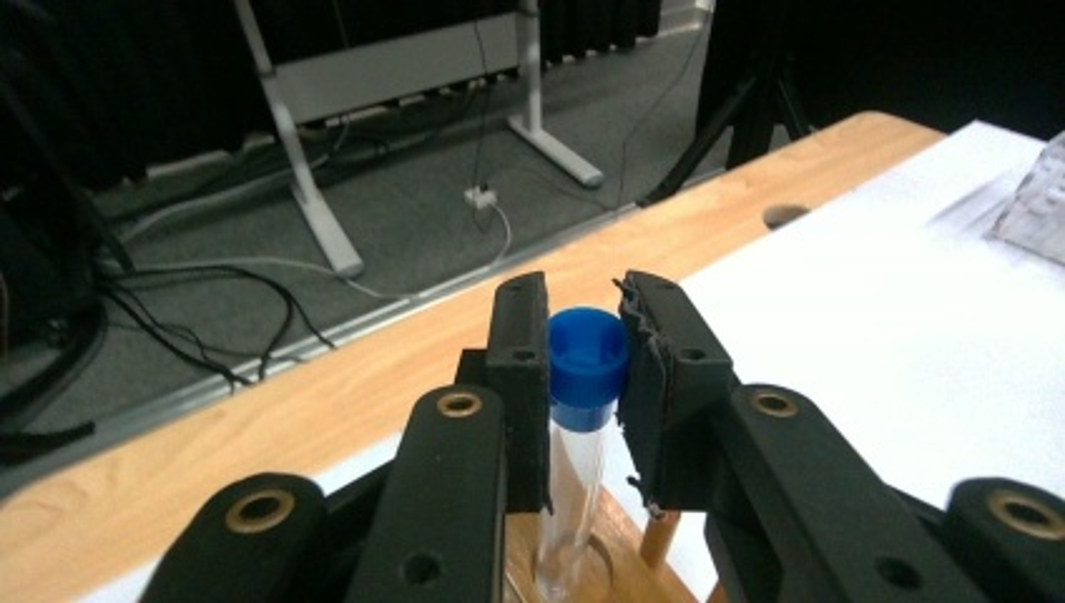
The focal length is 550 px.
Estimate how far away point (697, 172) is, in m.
1.650
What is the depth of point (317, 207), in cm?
152.1
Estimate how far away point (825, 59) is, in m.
1.241
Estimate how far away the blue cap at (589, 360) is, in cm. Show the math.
Actual size ≈ 2.3 cm
Opposite edges: (589, 307), (589, 430)
Size in the image = 430 - 307 = 123 px
Depth = focal length * actual size / size in the image = 550 * 2.3 / 123 = 10.3 cm
